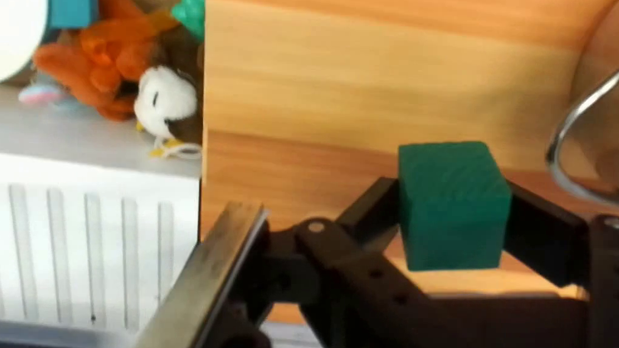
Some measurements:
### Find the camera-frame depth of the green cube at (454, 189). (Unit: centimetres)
13.4 cm.

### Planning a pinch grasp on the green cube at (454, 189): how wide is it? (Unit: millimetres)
32 mm.

